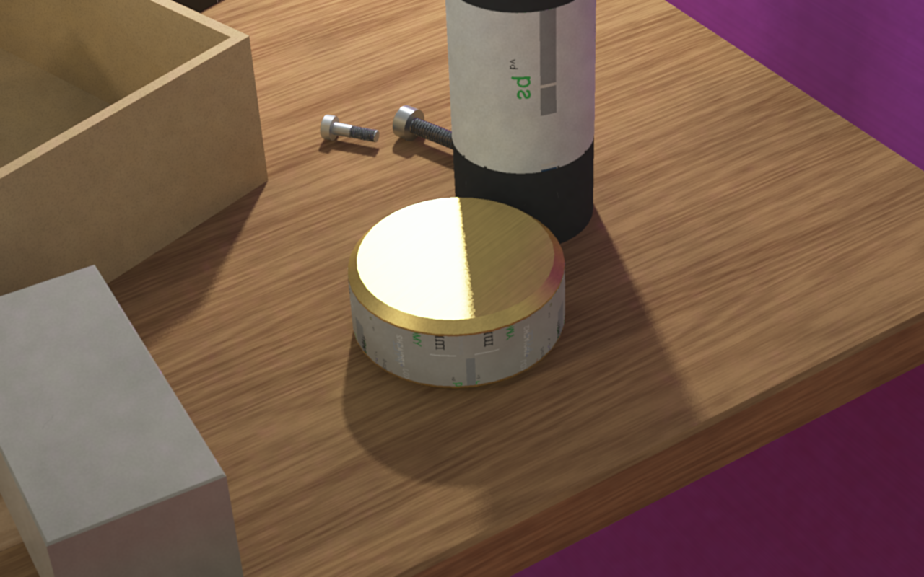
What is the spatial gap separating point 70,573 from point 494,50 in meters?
0.260

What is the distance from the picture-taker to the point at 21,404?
60.5 centimetres

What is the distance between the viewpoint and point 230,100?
0.751 m

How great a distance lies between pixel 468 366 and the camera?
0.667m

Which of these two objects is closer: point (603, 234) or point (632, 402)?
point (632, 402)

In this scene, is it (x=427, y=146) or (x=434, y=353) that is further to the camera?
(x=427, y=146)

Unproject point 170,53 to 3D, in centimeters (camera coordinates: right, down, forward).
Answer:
(-12.9, -10.4, 78.1)

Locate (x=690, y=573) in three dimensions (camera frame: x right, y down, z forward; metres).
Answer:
(0.145, 0.181, 1.116)

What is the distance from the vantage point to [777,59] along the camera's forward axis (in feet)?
2.756

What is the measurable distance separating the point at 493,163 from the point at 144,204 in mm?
147

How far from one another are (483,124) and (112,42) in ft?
0.661

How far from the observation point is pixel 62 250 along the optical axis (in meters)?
0.709

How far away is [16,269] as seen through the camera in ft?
2.277

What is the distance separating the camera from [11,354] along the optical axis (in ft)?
2.052

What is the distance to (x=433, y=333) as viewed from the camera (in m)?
0.657

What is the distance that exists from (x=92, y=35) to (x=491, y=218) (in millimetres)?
234

